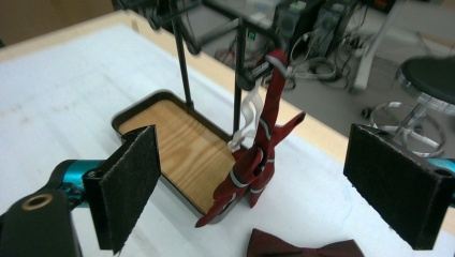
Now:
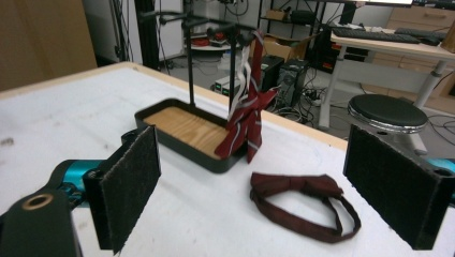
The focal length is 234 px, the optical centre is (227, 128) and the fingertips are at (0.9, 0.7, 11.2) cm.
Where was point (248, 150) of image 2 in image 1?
[251, 197]
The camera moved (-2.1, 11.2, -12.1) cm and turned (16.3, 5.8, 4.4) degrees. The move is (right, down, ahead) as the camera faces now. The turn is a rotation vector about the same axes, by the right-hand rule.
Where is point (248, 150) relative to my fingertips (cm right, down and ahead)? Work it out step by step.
Same point in image 1: (251, 197)
Lens distortion: small
Corrected for the turn = (251, 197) rotated by (-16.3, -5.8, -4.4) degrees = (237, 276)
Parallax in y = 276 - 150 = 126 px
Pixels from centre = 276 - 128 = 148 px
Depth = (focal length * move down - pixels from centre * move ahead) / parallax = (234 * 11.2 - 148 * (-12.1)) / 126 = (2620.8 - (-1790.8)) / 126 = 4411.6 / 126 = 35.0 cm
Right of the camera = (x - centre x) * depth / focal length = (248 - 227) * 35.0 / 234 = 3.1 cm
Down from the camera = (y - centre y) * depth / focal length = (150 - 128) * 35.0 / 234 = 3.3 cm
From the fingertips = (right, down, depth) - fingertips = (3.1, 3.3, 35.0) - (0.9, 0.7, 11.2) = (2.2, 2.6, 23.8) cm
Would the fingertips close on that exact spot? no
